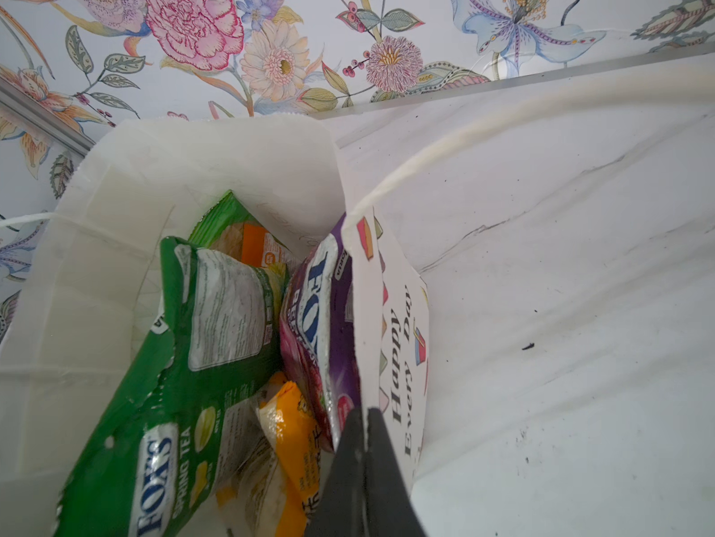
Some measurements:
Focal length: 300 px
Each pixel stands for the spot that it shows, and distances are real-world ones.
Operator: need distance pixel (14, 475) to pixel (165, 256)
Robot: 113 millimetres.
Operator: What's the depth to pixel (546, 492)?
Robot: 270 millimetres.
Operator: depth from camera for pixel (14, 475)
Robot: 137 millimetres.
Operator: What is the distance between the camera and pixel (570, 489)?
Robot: 266 millimetres.
